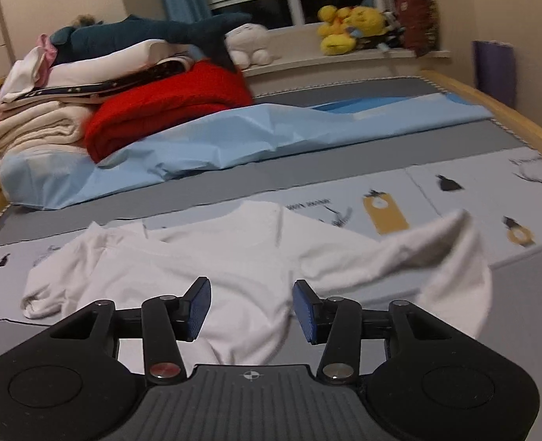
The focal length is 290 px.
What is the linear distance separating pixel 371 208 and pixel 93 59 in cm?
102.2

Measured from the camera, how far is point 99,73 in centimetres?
78.4

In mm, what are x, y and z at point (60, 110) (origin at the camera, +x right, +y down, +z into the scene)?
(-740, -390, 793)

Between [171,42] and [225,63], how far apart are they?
0.707ft

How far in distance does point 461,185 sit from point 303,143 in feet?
1.295

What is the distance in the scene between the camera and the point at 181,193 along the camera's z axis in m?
0.705

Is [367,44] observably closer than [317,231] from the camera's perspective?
No

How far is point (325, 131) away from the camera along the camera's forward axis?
74.0 cm

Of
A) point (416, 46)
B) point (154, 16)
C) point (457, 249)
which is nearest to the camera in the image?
point (457, 249)

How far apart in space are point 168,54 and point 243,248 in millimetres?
781

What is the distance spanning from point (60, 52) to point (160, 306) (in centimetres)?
125.3

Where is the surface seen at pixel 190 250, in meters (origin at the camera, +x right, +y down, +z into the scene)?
(-0.148, 0.055, 0.523)

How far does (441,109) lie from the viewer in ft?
2.552

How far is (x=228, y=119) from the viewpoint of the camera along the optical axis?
2.465 ft

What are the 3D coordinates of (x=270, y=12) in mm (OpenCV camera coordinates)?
(17, -1468, 1710)

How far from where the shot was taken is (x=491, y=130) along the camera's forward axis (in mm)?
648

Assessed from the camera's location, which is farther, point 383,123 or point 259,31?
point 259,31

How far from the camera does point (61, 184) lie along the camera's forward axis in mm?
817

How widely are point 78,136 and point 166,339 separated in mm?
1061

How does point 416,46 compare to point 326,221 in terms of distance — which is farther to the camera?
point 416,46

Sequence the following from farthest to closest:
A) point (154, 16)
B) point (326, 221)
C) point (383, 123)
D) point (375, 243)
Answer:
point (154, 16) → point (383, 123) → point (326, 221) → point (375, 243)

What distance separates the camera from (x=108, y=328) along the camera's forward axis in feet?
0.230

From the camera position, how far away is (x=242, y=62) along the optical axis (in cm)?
119.1
